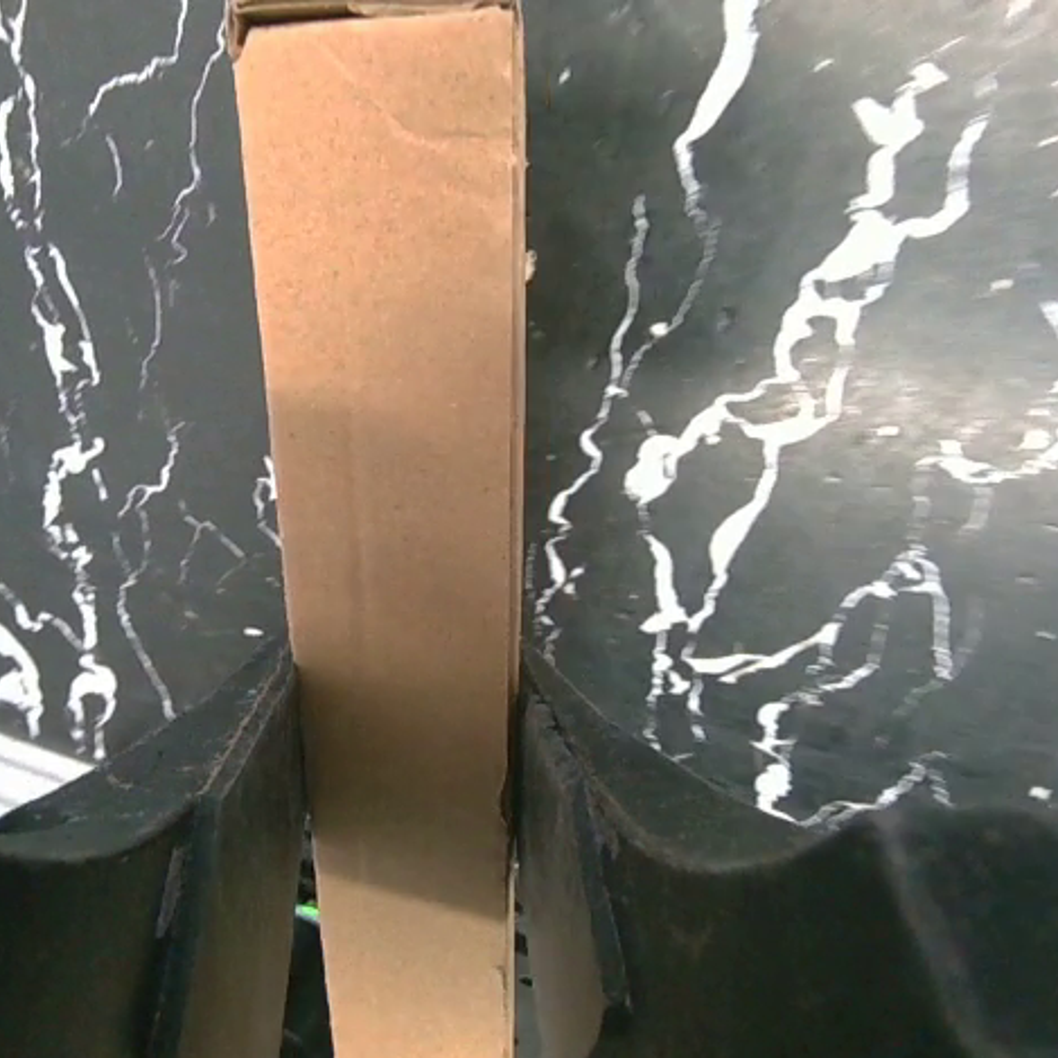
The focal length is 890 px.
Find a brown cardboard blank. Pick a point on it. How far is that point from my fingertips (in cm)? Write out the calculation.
Where the fingertips would meet: pixel (410, 659), depth ~ 14.9 cm
Brown cardboard blank: pixel (380, 122), depth ~ 8.8 cm
Forward = object depth - fingertip depth = 8.8 - 14.9 = -6.1 cm
Right of the fingertips ~ -0.2 cm
Down from the fingertips ~ -6.1 cm
Straight-line distance = sqrt(forward**2 + right**2 + down**2) = sqrt((-6.1)**2 + (-0.2)**2 + (-6.1)**2) = 8.6 cm
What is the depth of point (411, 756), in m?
0.12
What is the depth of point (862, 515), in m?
0.23
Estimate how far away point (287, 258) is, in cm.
9.7
